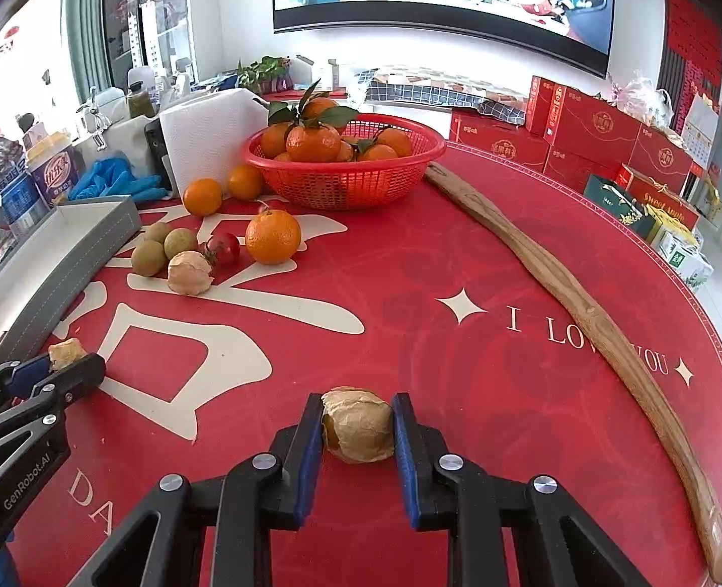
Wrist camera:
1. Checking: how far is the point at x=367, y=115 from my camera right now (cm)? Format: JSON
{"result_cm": 28.8}
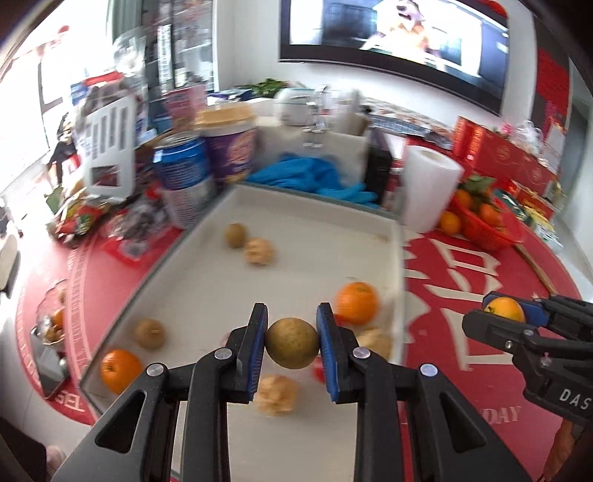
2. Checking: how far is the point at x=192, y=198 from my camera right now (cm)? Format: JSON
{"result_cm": 23.0}
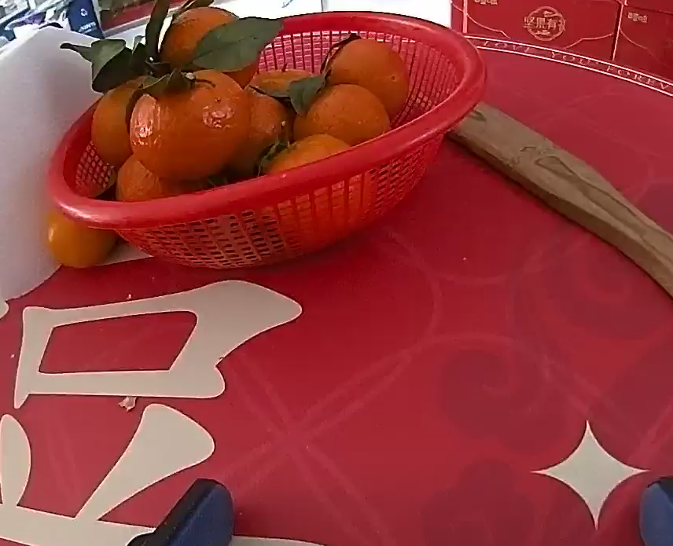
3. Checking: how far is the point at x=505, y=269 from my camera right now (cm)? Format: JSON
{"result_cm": 15.2}
